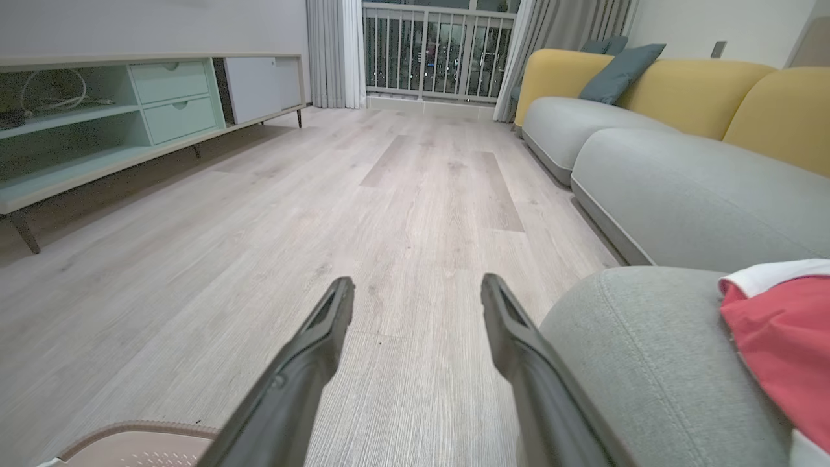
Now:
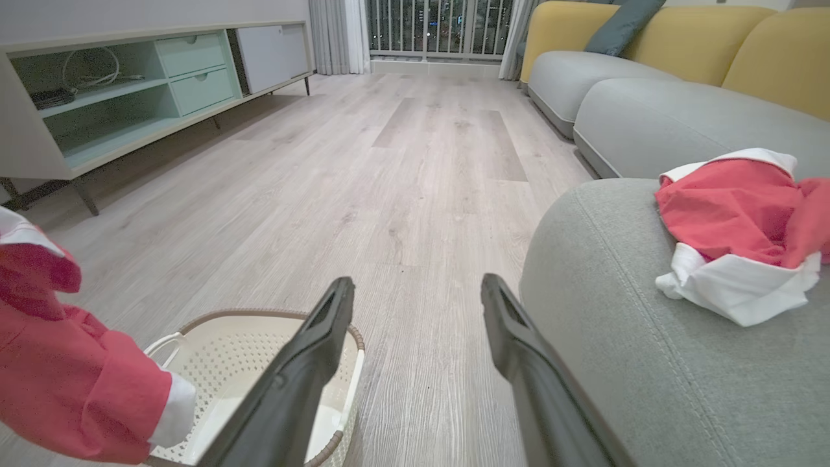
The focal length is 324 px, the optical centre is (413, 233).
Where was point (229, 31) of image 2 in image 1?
[216, 60]
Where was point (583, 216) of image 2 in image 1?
[620, 326]
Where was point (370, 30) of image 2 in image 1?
[368, 67]
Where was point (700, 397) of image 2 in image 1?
out of view
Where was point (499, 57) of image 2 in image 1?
[494, 99]
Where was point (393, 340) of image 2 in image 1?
[360, 448]
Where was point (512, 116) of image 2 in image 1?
[506, 159]
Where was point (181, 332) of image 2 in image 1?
[63, 457]
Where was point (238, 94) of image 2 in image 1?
[221, 124]
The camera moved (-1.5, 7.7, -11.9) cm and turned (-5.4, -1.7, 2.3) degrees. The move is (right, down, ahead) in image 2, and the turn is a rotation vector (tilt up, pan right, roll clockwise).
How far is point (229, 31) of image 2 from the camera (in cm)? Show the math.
Same point in image 1: (216, 60)
Lens distortion: small
Without the rotation = (216, 60) rotated by (5.4, 1.7, -2.3) degrees = (211, 31)
Parallax in x = 211 - 229 = -18 px
Pixels from centre = 211 - 413 = -202 px
Depth = (focal length * move right - pixels from centre * move ahead) / parallax = (324 * (-1.5) - (-202) * (-11.9)) / (-18) = (-486 - 2403.8) / (-18) = -2889.8 / (-18) = 160.5 cm
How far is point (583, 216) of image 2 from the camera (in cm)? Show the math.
Same point in image 1: (620, 326)
Lens distortion: small
Without the rotation = (620, 326) rotated by (5.4, 1.7, -2.3) degrees = (632, 287)
Parallax in y = 287 - 216 = 71 px
Pixels from centre = 287 - 233 = 54 px
Depth = (focal length * move down - pixels from centre * move ahead) / parallax = (324 * 7.7 - 54 * (-11.9)) / 71 = (2494.8 - (-642.6)) / 71 = 3137.4 / 71 = 44.2 cm
